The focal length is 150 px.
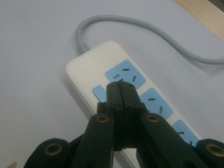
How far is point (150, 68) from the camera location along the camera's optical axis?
213 mm

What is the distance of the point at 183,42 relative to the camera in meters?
0.239

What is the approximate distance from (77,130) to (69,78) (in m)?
0.058

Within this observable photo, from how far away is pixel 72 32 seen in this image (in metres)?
0.216

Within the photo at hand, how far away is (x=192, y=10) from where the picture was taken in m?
0.283

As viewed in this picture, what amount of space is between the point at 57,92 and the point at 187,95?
167 mm

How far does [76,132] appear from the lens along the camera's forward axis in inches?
6.51

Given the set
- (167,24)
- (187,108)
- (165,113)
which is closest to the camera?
(165,113)

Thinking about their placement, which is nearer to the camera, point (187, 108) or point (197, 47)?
point (187, 108)

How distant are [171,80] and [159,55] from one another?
0.040 m

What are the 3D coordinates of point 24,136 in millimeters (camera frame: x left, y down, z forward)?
(93, 55, 156)

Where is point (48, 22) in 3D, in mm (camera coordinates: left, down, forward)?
(92, -89, 216)

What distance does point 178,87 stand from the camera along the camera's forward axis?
207 mm

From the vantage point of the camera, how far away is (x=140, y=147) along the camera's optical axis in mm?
73

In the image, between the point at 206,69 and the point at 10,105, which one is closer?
the point at 10,105

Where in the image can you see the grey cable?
[153, 29]

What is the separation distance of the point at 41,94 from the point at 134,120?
0.134 meters

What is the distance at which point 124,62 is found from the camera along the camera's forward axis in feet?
0.573
